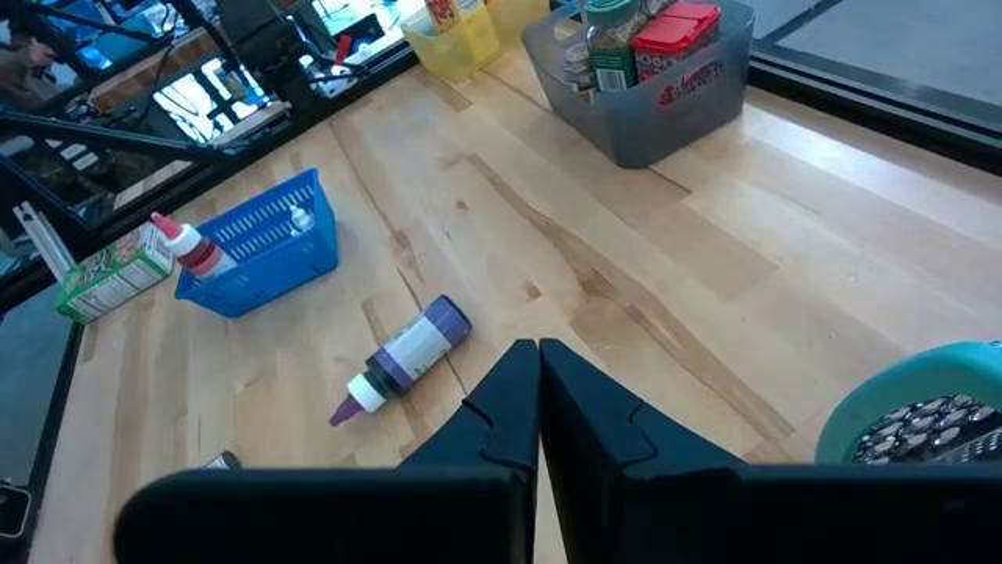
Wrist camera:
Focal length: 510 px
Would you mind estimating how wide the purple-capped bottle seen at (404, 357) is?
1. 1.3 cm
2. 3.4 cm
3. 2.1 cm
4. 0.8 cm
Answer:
2. 3.4 cm
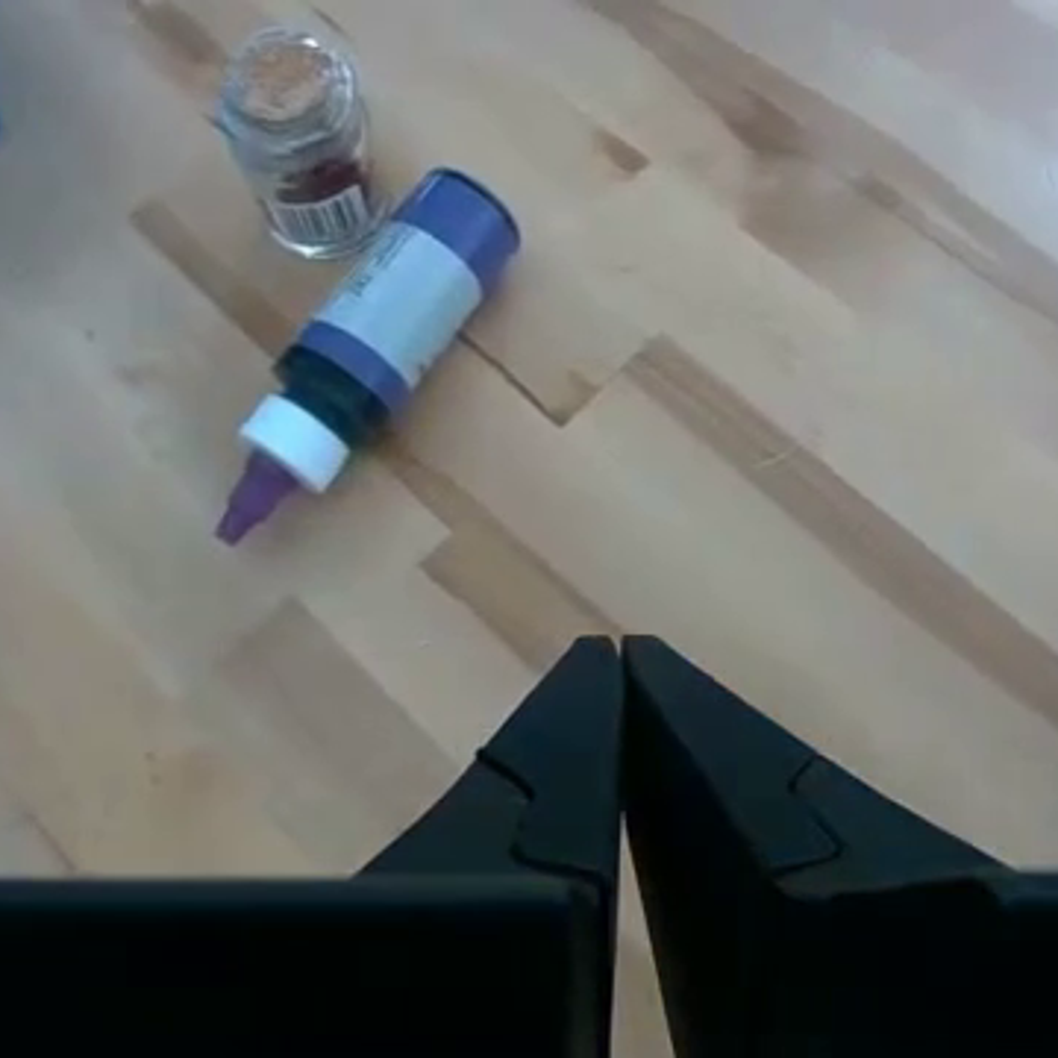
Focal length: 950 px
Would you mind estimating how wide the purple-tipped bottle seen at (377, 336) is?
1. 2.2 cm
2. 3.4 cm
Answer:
2. 3.4 cm
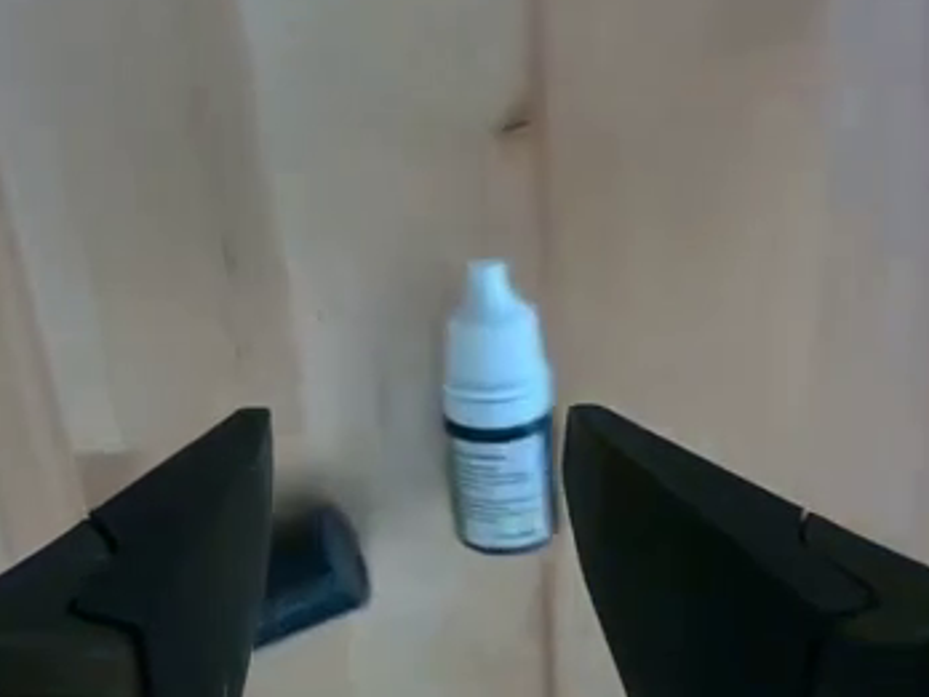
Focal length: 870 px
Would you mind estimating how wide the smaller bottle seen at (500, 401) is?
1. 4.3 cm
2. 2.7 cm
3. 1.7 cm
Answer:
3. 1.7 cm
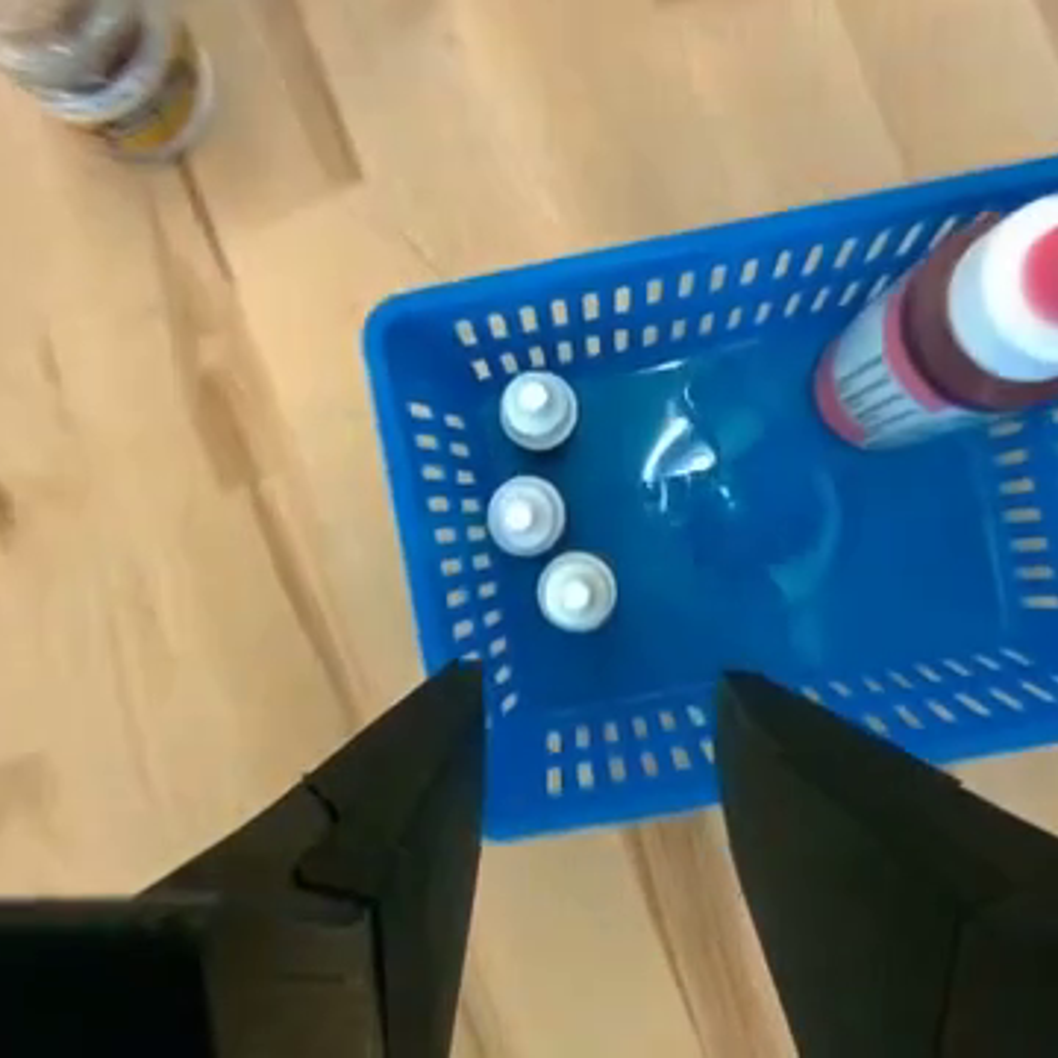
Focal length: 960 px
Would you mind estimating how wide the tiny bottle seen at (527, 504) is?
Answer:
1.6 cm
